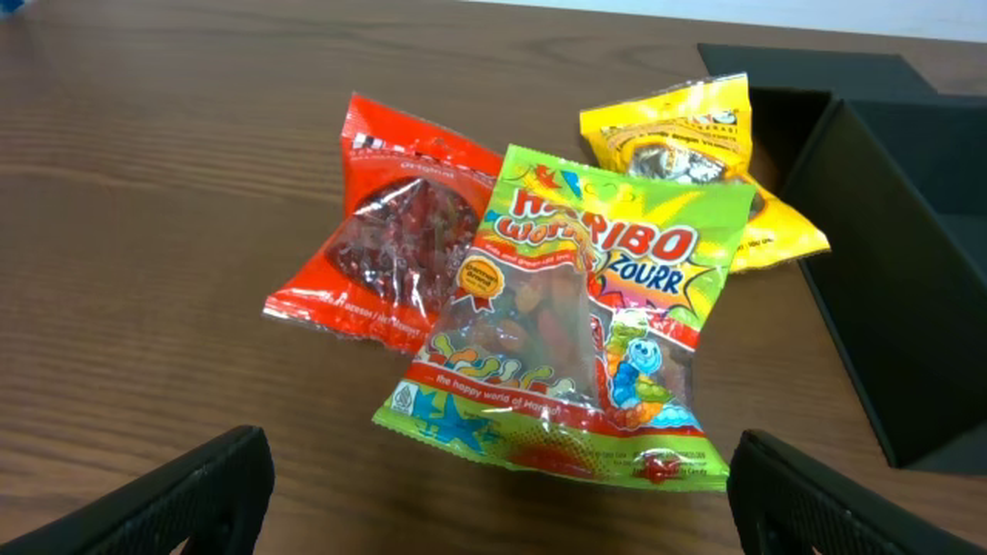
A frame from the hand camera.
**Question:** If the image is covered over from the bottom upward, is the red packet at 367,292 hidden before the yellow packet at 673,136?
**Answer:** yes

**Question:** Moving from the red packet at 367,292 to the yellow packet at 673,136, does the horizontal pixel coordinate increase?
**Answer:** yes

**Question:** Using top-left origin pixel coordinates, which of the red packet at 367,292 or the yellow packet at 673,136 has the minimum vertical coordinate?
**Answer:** the yellow packet

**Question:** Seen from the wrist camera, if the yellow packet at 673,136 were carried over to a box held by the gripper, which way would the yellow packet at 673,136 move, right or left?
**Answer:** left

